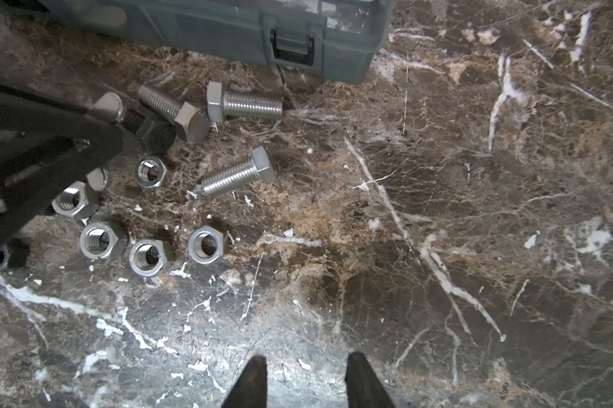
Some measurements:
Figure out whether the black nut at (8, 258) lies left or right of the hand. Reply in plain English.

From what I can see, left.

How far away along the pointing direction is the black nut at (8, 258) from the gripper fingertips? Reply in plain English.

About 0.081 meters along the axis.

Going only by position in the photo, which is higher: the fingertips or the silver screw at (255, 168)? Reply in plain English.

In the photo, the silver screw at (255, 168) appears higher than the fingertips.

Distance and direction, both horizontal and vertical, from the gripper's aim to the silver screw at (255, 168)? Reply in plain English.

Slide 0.035 meters to the left and 0.039 meters up.

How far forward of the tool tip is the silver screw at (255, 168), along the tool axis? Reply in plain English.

0.107 meters.

